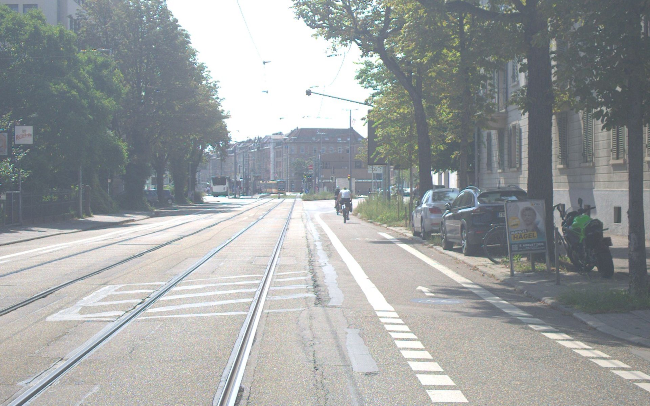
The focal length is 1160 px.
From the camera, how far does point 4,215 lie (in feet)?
142

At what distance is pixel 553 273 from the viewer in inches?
790

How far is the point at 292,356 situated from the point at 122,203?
62.3 meters

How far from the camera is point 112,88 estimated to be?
57698 millimetres

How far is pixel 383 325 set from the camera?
1302 centimetres

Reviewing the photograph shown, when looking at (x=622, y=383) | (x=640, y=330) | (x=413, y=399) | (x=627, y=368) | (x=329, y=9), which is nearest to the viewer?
(x=413, y=399)

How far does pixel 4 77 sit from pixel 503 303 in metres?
43.9

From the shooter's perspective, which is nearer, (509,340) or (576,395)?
(576,395)

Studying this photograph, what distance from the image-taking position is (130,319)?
44.5 ft

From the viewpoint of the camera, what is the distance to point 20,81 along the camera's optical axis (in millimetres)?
53812

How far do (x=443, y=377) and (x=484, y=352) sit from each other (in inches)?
74.0

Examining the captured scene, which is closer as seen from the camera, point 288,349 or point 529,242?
point 288,349

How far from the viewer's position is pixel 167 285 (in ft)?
59.5

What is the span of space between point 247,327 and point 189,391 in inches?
153

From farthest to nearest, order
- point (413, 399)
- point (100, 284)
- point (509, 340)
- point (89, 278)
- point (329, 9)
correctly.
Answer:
point (329, 9)
point (89, 278)
point (100, 284)
point (509, 340)
point (413, 399)

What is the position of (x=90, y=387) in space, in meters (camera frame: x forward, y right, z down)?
(9.00, -1.80, 1.46)

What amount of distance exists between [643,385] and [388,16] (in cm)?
2901

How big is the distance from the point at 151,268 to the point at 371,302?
21.7 feet

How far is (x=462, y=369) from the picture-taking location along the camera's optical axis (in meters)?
9.85

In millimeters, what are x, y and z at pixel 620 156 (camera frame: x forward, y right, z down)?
(32217, 8276, -1171)

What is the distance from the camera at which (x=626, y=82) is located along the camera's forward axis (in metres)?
14.9

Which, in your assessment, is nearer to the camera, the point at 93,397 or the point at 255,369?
the point at 93,397

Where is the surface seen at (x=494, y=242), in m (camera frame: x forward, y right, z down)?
(22.18, 3.29, 0.82)
